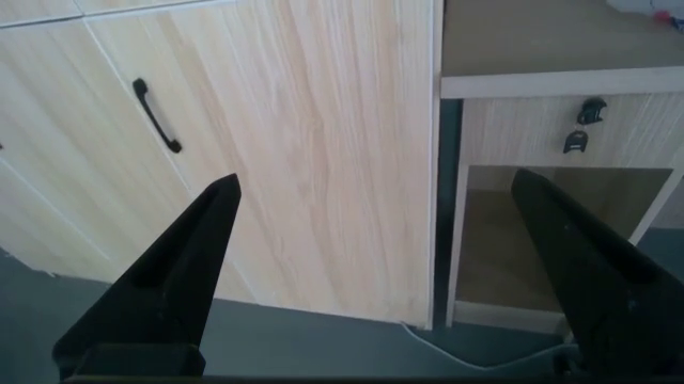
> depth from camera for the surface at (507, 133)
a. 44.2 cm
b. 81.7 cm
a
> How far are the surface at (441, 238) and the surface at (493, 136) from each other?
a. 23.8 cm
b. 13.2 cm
a
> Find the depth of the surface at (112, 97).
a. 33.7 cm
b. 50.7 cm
b
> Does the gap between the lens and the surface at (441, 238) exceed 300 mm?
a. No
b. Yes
b
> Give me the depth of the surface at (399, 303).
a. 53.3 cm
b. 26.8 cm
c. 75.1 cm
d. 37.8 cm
c
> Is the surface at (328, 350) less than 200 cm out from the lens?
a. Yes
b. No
a
